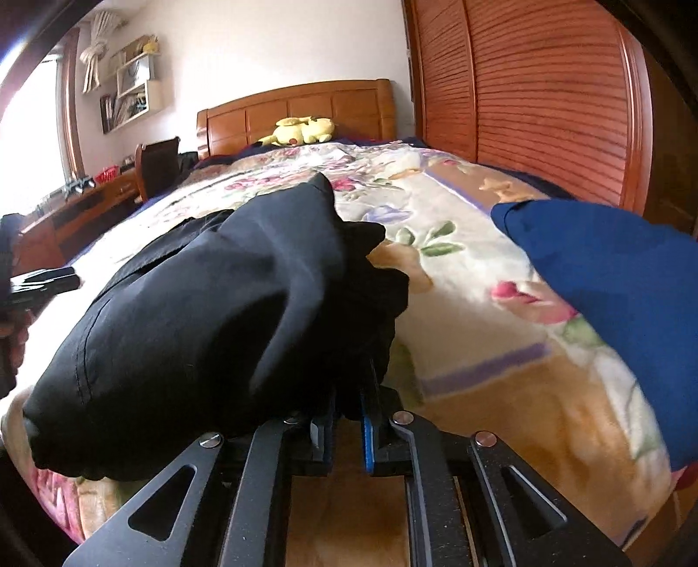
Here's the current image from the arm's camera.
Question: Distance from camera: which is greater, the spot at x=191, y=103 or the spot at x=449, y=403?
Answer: The more distant is the spot at x=191, y=103.

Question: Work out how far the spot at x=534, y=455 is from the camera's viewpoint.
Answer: Estimated at 9.3 cm.

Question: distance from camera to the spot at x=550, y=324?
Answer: It's roughly 16.3 cm from the lens.

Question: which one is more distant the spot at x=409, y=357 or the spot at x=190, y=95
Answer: The spot at x=190, y=95 is further away.

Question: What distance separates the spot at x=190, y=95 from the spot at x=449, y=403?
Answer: Straight line: 236.3 cm.

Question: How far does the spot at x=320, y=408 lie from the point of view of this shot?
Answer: Looks like 8.2 cm.

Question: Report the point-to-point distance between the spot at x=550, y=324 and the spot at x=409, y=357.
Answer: Around 11.7 cm.

